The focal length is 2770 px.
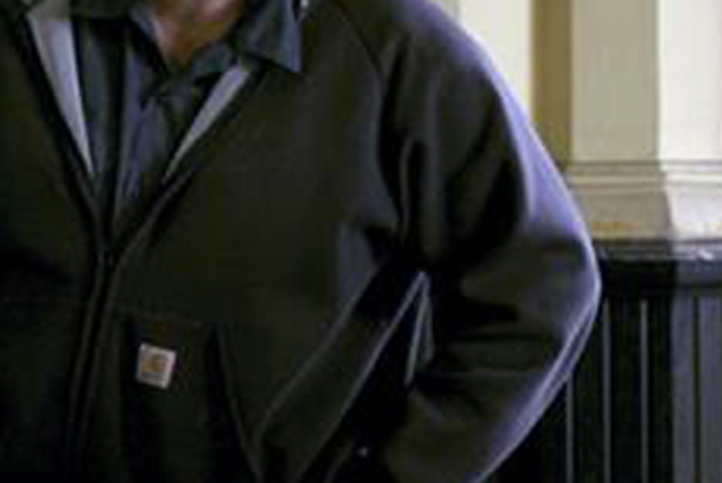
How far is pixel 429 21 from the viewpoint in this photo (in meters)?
2.95

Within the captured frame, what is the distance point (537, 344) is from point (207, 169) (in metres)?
0.39

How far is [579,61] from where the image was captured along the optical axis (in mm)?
4875

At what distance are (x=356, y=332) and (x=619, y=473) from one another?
1900 mm

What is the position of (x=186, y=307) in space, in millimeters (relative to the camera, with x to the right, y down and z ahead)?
(-179, 67, 2844)

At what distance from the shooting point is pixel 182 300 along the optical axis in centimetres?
284

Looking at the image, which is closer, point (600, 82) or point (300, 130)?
point (300, 130)

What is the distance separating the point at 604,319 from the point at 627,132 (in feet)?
1.19

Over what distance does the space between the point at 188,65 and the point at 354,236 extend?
0.83 feet

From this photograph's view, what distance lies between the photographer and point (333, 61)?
2904 mm

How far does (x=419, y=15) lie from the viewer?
9.66 feet

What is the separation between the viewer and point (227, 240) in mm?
2849

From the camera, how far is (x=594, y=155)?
4.87 metres

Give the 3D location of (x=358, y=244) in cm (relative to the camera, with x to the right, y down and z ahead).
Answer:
(0, 0, 288)

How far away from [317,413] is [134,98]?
0.38 meters

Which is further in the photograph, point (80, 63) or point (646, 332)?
point (646, 332)

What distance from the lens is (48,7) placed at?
2939 millimetres

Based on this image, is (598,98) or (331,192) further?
(598,98)

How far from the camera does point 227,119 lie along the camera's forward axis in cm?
287

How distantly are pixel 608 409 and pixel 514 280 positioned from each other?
6.08 ft

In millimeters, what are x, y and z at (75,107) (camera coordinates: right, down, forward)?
(-297, -140, 2885)
